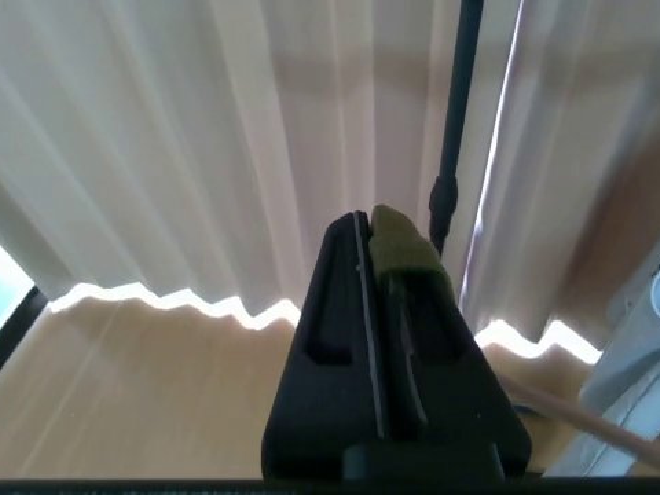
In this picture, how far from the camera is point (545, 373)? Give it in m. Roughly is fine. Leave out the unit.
1.21
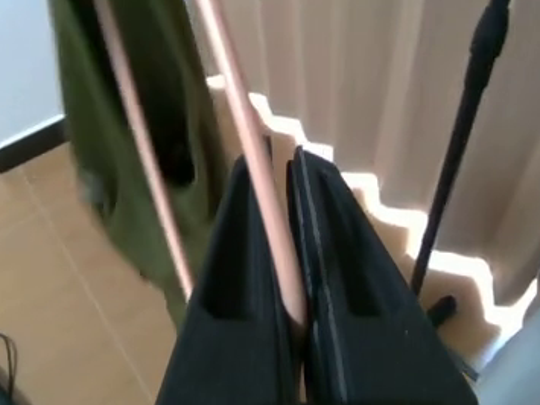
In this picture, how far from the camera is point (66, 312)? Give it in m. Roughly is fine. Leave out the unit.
1.23
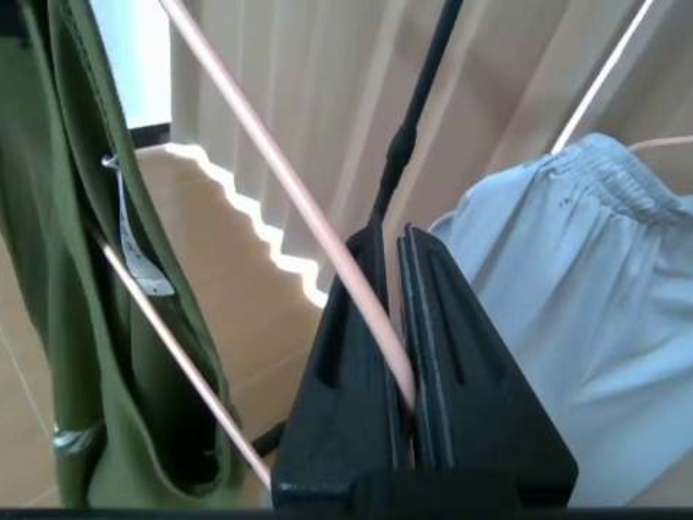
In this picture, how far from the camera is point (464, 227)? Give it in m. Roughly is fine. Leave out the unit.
0.41
